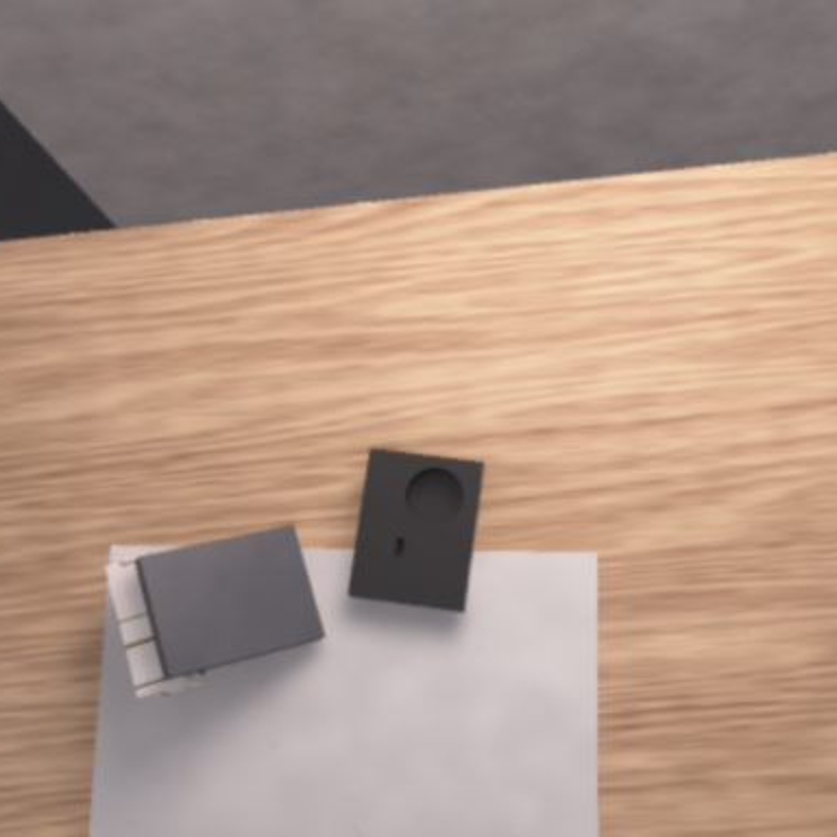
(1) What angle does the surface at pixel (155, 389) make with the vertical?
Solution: 90°.
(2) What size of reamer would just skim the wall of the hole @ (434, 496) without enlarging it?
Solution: 0.04 m.
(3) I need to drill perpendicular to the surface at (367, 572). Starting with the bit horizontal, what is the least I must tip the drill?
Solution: 90°.
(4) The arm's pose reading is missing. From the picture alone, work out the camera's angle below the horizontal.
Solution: 77°.
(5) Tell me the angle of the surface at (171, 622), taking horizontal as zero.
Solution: 32°.
